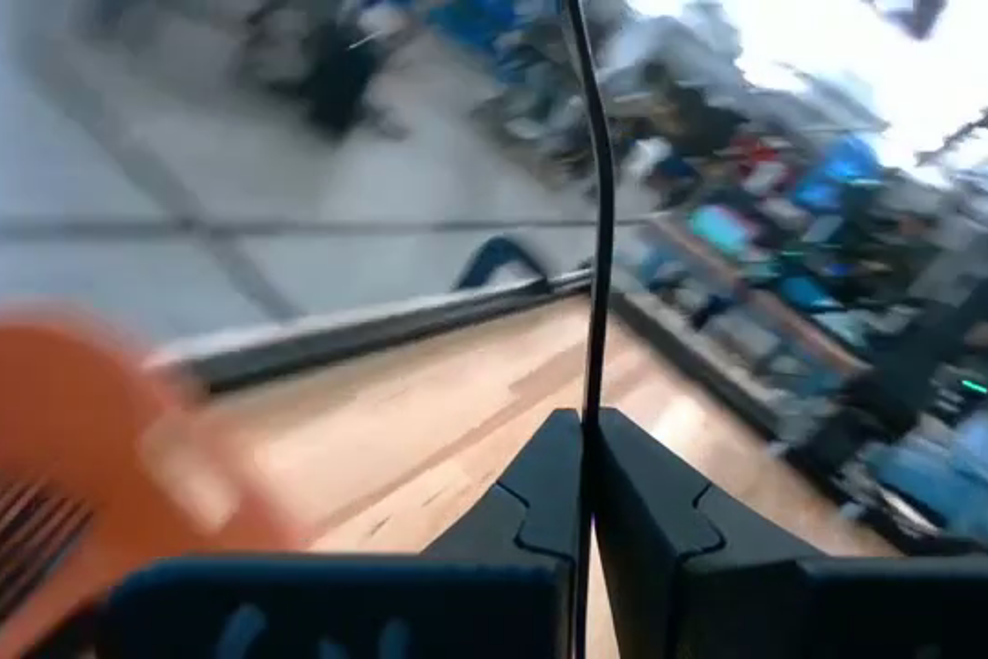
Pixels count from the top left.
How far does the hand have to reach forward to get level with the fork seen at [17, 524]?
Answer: Looks like 7.7 cm.
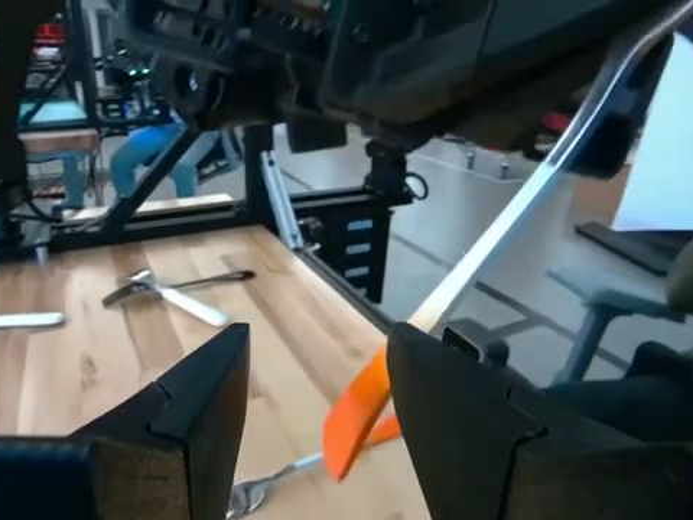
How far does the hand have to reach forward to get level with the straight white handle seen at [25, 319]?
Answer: Looks like 31.9 cm.
